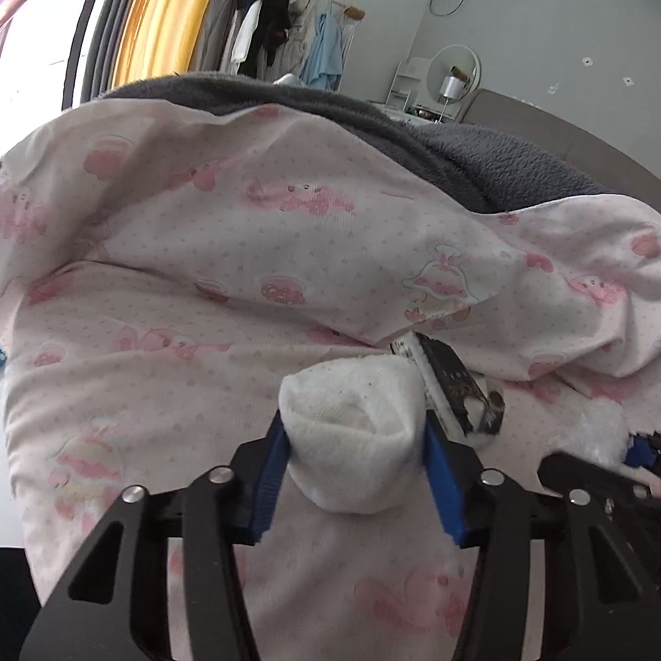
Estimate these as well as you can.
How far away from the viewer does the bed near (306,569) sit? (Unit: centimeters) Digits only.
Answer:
9.4
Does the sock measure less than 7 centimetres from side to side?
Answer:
Yep
